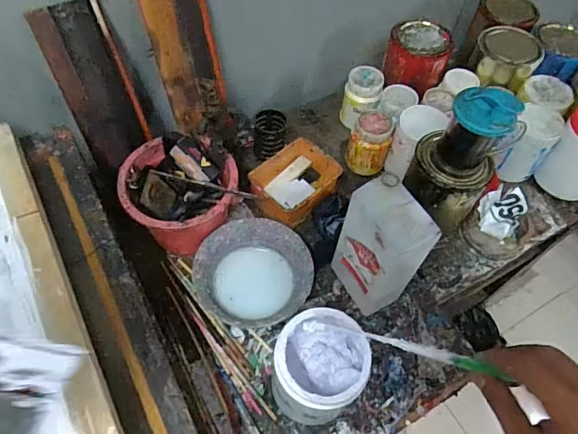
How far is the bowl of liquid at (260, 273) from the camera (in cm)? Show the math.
Edge pixels: (191, 273), (314, 273)
Real size ~ 17.3 cm
Apparent size = 314 - 191 = 123 px
Focal length ~ 440 px
Depth = focal length * real size / apparent size = 440 * 17.3 / 123 = 61.9 cm
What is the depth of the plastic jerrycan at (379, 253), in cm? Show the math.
Edge pixels: (338, 278), (422, 207)
Real size ~ 14.0 cm
Apparent size = sqrt((422 - 338)**2 + (278 - 207)**2) = 110 px
Depth = focal length * real size / apparent size = 440 * 14.0 / 110 = 56.0 cm
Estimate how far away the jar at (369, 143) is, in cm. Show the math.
Edge pixels: (379, 110), (358, 175)
Real size ~ 11.4 cm
Apparent size = sqrt((379 - 358)**2 + (175 - 110)**2) = 68 px
Depth = focal length * real size / apparent size = 440 * 11.4 / 68 = 73.8 cm
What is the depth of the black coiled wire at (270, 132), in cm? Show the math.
Edge pixels: (266, 109), (266, 160)
Real size ~ 8.6 cm
Apparent size = 160 - 109 = 51 px
Depth = focal length * real size / apparent size = 440 * 8.6 / 51 = 74.2 cm
